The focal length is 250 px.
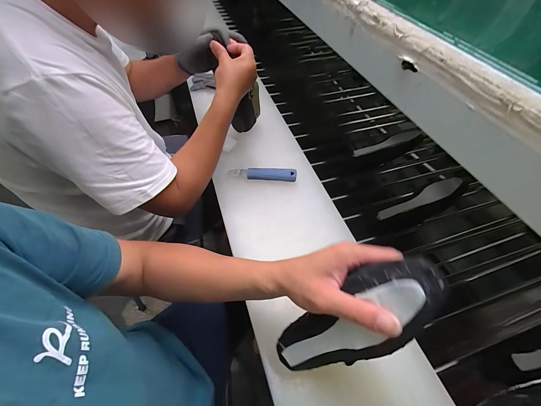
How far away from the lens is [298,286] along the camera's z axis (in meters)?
0.271

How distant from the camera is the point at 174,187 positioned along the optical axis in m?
0.455

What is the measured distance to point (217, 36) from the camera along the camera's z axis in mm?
516

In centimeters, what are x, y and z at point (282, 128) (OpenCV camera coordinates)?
(3.5, -21.8, 74.1)

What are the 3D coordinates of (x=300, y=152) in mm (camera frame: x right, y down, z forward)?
(78, -132, 663)

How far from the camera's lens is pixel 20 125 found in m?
0.299

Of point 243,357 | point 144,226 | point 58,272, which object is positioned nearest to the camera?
point 58,272

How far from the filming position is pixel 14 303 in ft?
0.678

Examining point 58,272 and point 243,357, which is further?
point 243,357

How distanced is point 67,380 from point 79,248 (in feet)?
0.420

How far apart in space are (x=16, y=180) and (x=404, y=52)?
61.6 cm

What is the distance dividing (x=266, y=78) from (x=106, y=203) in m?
0.834

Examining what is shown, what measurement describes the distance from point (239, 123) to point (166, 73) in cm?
20.5

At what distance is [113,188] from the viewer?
0.382 metres

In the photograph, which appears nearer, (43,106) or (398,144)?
(43,106)

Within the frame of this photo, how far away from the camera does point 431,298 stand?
0.701 ft

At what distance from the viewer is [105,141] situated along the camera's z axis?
34.9 cm

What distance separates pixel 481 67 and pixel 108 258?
0.480 metres

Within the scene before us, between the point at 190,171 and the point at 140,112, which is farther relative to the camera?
the point at 190,171

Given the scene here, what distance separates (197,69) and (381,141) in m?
0.507

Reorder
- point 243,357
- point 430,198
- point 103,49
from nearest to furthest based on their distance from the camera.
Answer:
point 103,49, point 430,198, point 243,357

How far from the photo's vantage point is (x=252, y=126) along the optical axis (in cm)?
69.3

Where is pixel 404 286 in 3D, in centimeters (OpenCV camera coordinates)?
(11.7, 7.4, 22.3)
